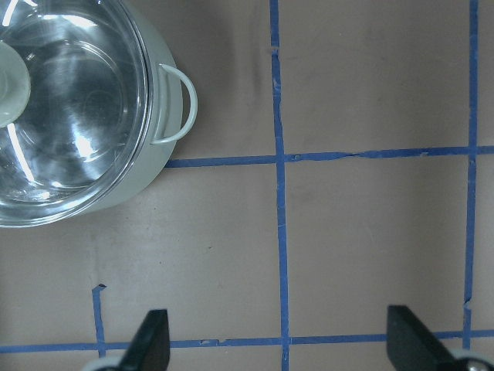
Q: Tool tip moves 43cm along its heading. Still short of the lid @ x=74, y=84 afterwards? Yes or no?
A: No
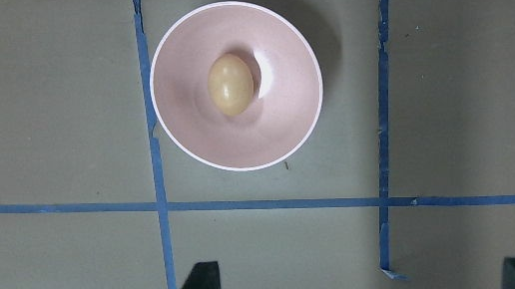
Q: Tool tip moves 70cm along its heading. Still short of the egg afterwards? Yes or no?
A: No
